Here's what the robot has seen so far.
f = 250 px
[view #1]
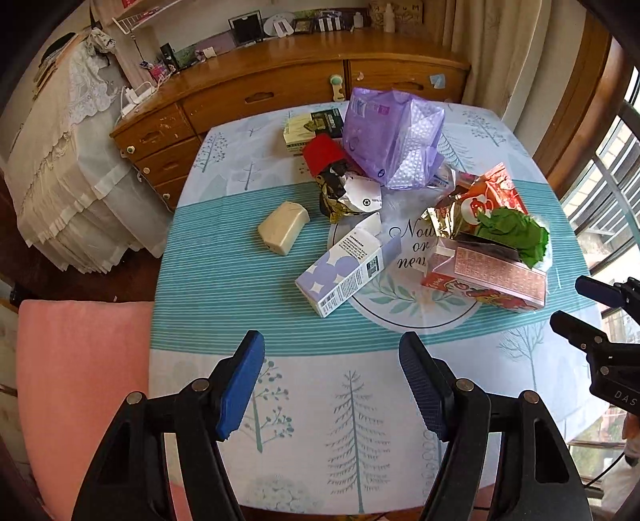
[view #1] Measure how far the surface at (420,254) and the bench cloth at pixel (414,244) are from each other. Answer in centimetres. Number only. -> 1.5
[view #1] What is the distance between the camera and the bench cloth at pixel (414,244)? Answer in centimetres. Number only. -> 29.2
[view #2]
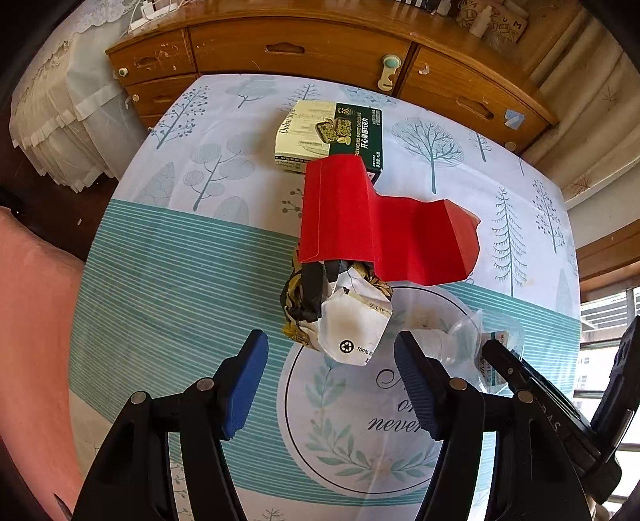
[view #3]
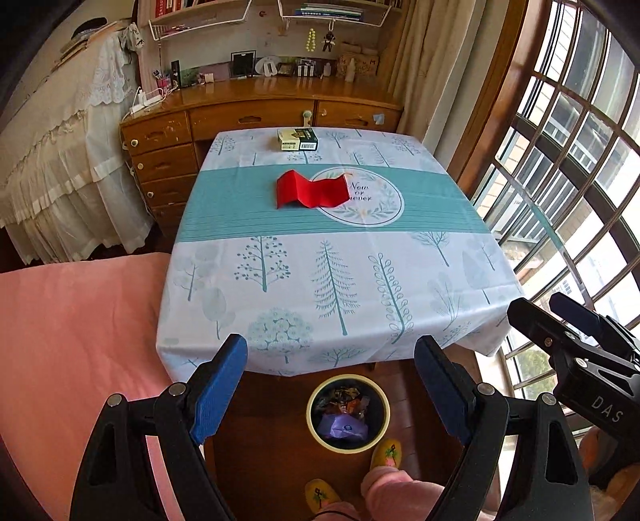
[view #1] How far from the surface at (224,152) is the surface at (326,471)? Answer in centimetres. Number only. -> 54.2
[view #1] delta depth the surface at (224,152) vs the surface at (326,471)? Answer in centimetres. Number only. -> 21.4
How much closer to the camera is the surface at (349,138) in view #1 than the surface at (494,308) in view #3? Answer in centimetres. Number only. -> 7.9
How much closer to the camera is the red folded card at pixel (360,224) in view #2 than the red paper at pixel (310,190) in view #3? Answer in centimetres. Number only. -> 31.9
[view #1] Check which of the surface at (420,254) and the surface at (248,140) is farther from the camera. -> surface at (248,140)
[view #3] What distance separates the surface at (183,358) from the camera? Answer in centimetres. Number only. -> 30.7
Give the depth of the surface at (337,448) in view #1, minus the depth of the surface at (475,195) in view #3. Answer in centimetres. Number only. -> -62.9
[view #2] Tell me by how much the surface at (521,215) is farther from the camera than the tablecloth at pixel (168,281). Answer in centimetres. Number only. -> 7.0
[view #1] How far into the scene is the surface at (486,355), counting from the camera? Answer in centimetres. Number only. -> 23.0
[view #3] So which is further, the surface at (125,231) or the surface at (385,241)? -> surface at (125,231)
